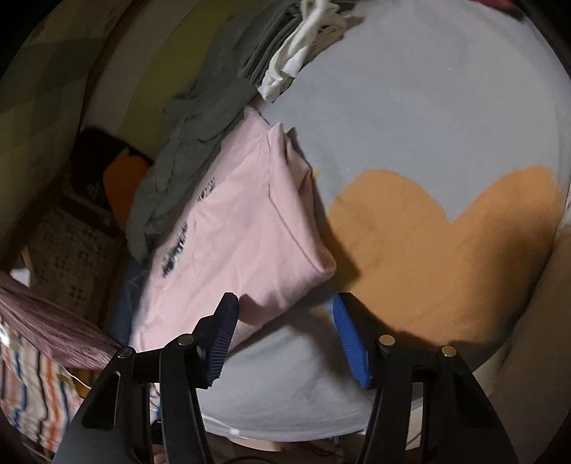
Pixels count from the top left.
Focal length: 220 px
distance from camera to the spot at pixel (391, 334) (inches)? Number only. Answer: 3.0
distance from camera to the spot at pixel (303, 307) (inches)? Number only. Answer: 4.4
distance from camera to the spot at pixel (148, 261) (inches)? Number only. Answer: 34.5
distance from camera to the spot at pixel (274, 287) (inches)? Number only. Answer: 4.4
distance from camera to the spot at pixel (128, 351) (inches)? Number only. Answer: 2.5
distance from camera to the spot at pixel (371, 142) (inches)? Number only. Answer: 4.2
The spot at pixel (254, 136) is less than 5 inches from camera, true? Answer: No.
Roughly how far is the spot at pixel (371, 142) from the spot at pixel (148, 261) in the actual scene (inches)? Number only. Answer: 40.6
